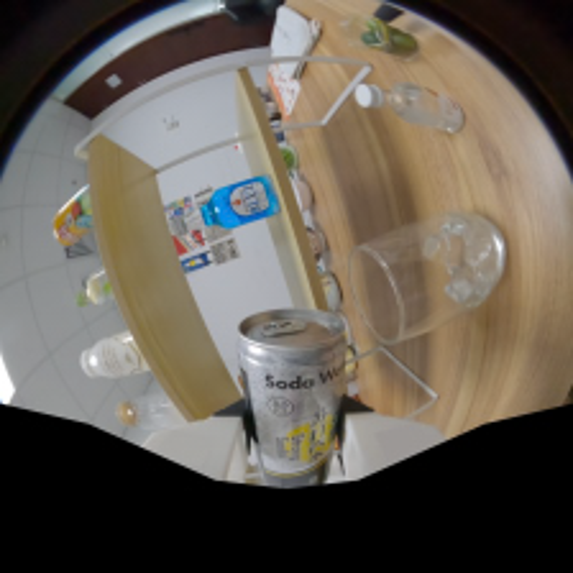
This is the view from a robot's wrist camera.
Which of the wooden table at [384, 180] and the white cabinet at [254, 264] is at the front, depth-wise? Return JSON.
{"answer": "wooden table"}
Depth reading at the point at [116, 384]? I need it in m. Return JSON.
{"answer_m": 1.395}
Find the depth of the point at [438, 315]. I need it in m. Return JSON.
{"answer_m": 0.103}
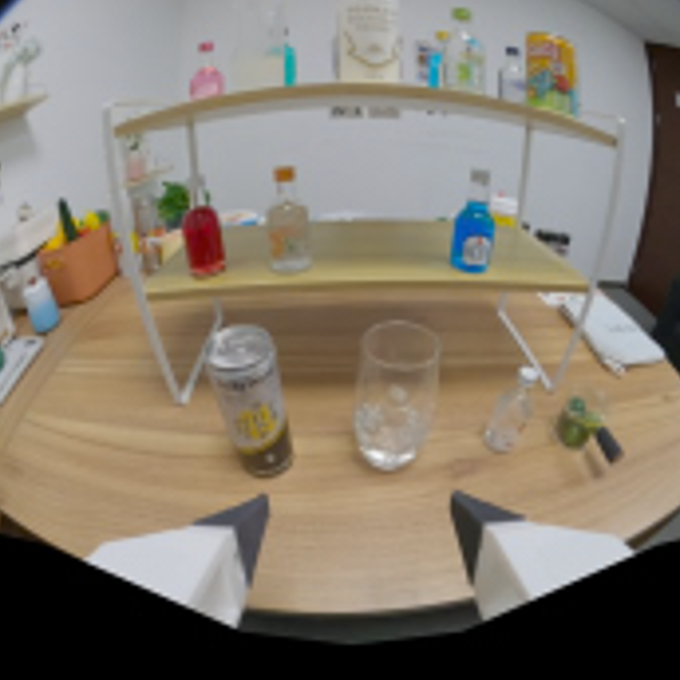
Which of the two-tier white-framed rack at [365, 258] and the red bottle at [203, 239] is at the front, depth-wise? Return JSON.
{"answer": "red bottle"}
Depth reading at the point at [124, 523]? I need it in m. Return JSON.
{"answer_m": 0.255}
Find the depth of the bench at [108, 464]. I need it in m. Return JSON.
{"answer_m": 0.311}
